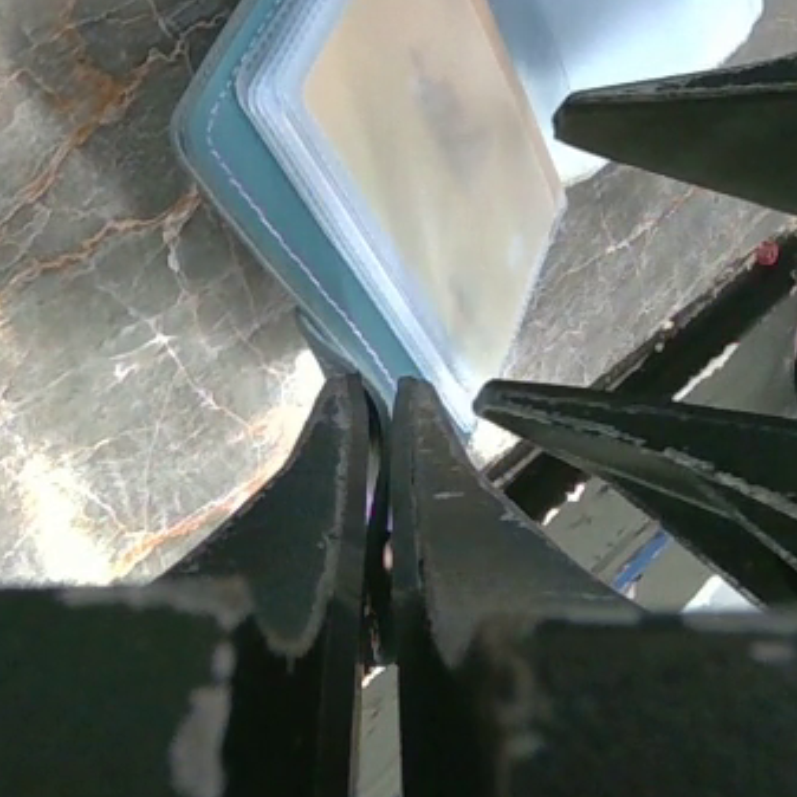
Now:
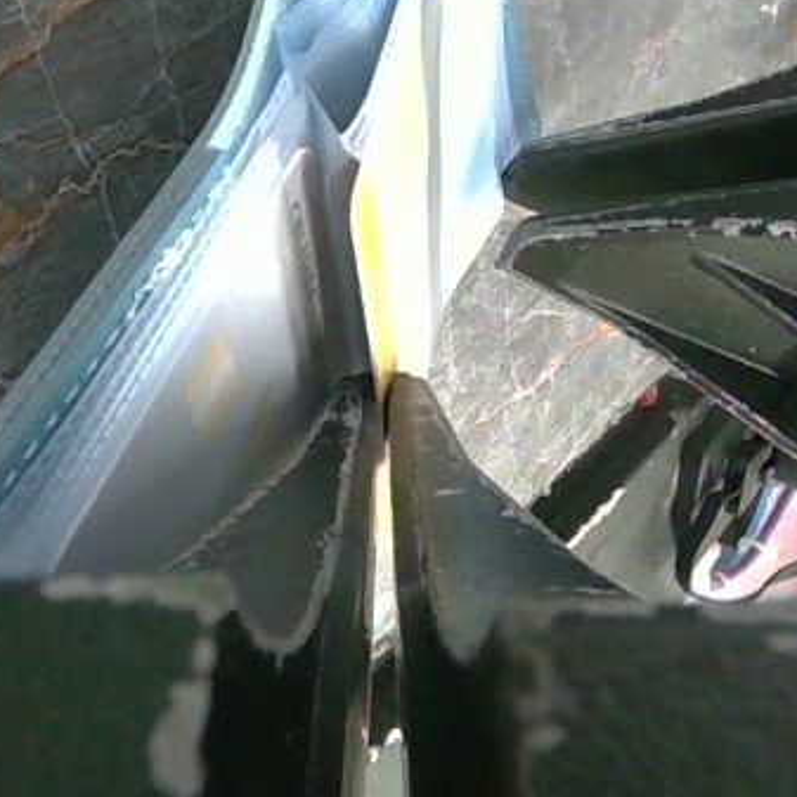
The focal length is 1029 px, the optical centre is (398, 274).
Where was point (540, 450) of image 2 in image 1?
[640, 301]
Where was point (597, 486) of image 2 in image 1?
[706, 341]
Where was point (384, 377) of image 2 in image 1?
moved
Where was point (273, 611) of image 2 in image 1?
on the gripper
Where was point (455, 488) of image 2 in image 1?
on the gripper
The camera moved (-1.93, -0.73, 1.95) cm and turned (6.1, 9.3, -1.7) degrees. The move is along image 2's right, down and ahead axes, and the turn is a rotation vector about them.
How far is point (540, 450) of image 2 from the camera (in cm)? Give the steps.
In image 1: (640, 301)
Lens distortion: small
Without the rotation = (640, 301) rotated by (-6.1, -9.3, 1.7) degrees = (467, 414)
Parallax in x = 467 - 540 = -73 px
Pixels from centre = 467 - 398 = 69 px
Depth = (focal length * move right - pixels from centre * move ahead) / parallax = (1029 * (-1.93) - 69 * 1.95) / (-73) = (-1985.97 - 134.55) / (-73) = -2120.52 / (-73) = 29.0 cm
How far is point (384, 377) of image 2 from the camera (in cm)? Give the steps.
In image 1: it moved, so can't triangulate
Estimated depth ≈ 14.3 cm
